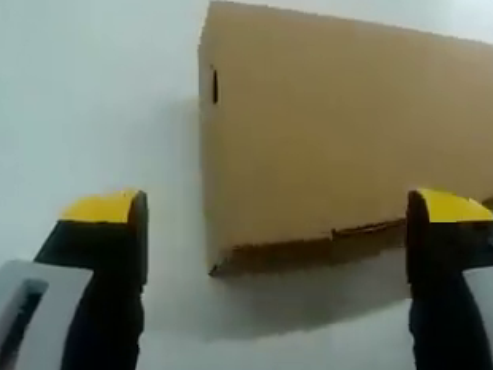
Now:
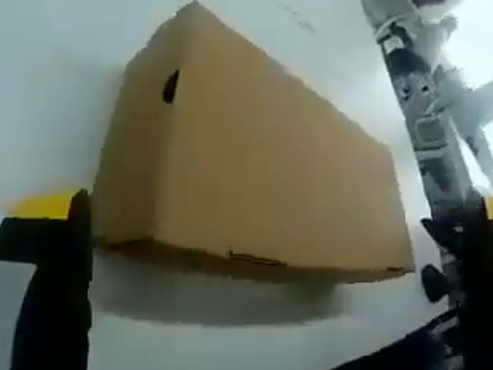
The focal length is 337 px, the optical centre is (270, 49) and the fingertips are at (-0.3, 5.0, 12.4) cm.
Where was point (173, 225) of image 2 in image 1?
[251, 225]
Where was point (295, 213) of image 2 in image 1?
[403, 158]
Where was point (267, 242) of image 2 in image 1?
[377, 203]
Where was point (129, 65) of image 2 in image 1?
[199, 89]
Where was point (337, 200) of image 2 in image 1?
[453, 123]
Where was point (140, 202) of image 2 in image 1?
[218, 213]
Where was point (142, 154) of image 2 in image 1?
[214, 166]
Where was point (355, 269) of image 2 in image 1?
out of view
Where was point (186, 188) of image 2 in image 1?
[257, 180]
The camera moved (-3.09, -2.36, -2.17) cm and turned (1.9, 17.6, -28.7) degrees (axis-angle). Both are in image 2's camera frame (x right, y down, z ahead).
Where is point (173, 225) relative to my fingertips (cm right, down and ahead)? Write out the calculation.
In image 1: (251, 225)
Lens distortion: large, but it has little effect on this depth
Without the rotation = (251, 225) rotated by (-1.9, -17.6, 28.7) degrees = (45, 197)
Disparity in x = 45 - 173 = -128 px
Pixels from centre = 45 - 270 = -225 px
Depth = (focal length × move right - pixels from centre × move ahead) / disparity = (337 × (-3.09) - (-225) × (-2.17)) / (-128) = (-1041.33 - 488.25) / (-128) = -1529.58 / (-128) = 11.9 cm
Right of the camera ≈ -4.0 cm
Down from the camera ≈ 7.1 cm
Offset = (right, down, depth) - fingertips = (-4.0, 7.1, 11.9) - (-0.3, 5.0, 12.4) = (-3.7, 2.1, -0.5) cm
Would the fingertips close on that exact spot? no
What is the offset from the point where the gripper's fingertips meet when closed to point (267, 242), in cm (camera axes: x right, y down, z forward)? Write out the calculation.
In image 1: (377, 203)
Lens distortion: large, but it has little effect on this depth
Without the rotation = (377, 203) rotated by (-1.9, -17.6, 28.7) degrees = (186, 222)
Disparity in x = 186 - 267 = -81 px
Pixels from centre = 186 - 270 = -84 px
Depth = (focal length × move right - pixels from centre × move ahead) / disparity = (337 × (-3.09) - (-84) × (-2.17)) / (-81) = (-1041.33 - 182.28) / (-81) = -1223.61 / (-81) = 15.1 cm
Right of the camera ≈ -0.2 cm
Down from the camera ≈ 9.8 cm
Offset = (right, down, depth) - fingertips = (-0.2, 9.8, 15.1) - (-0.3, 5.0, 12.4) = (0.1, 4.8, 2.7) cm
Would the fingertips close on that exact spot? no
